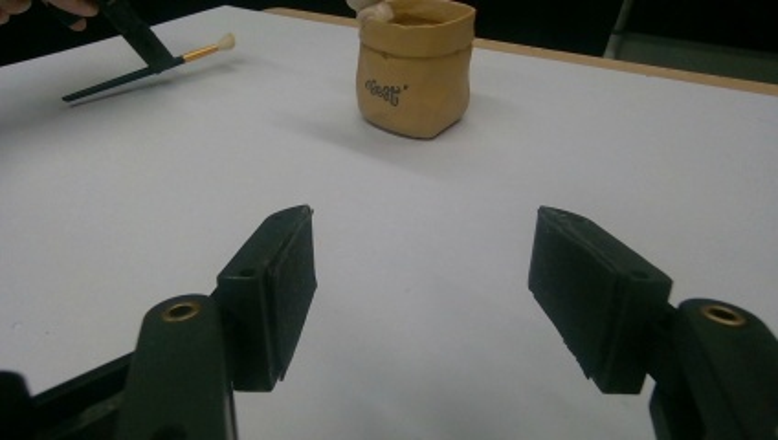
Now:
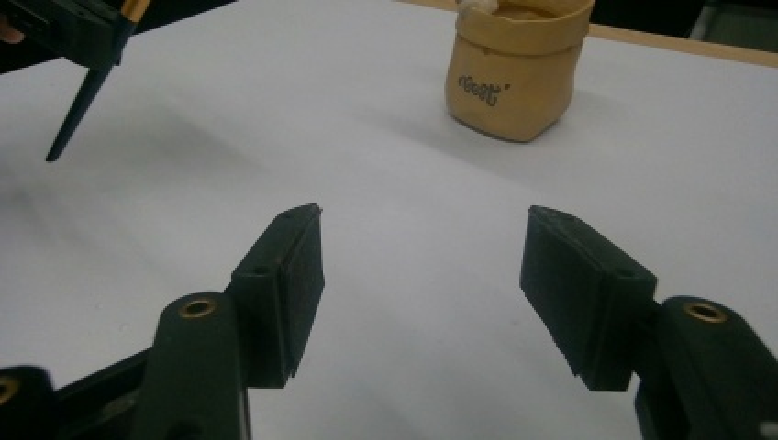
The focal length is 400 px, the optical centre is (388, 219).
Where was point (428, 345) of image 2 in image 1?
[326, 317]
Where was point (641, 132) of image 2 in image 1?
[531, 128]
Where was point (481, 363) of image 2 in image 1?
[374, 329]
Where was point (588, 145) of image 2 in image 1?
[485, 140]
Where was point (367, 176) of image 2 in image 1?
[280, 175]
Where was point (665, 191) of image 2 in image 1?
[547, 174]
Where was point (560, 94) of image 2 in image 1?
[456, 94]
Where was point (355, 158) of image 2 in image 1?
[269, 159]
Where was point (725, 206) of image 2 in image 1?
[595, 184]
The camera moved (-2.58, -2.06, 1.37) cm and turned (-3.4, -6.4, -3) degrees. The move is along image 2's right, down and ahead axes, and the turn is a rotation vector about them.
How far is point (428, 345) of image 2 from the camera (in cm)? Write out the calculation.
Same point in image 1: (326, 317)
Lens distortion: small
Corrected for the turn = (326, 317) rotated by (3.4, 6.4, 3) degrees = (367, 289)
Shift in x = 367 - 428 = -61 px
Pixels from centre = 367 - 388 = -21 px
Depth = (focal length × move right - pixels from centre × move ahead) / shift = (400 × (-2.58) - (-21) × 1.37) / (-61) = (-1032 - (-28.77)) / (-61) = -1003.23 / (-61) = 16.4 cm
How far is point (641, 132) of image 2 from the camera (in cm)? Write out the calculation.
Same point in image 1: (531, 128)
Lens distortion: small
Corrected for the turn = (531, 128) rotated by (3.4, 6.4, 3) degrees = (592, 107)
Shift in x = 592 - 641 = -49 px
Pixels from centre = 592 - 388 = 204 px
Depth = (focal length × move right - pixels from centre × move ahead) / shift = (400 × (-2.58) - 204 × 1.37) / (-49) = (-1032 - 279.48) / (-49) = -1311.48 / (-49) = 26.8 cm
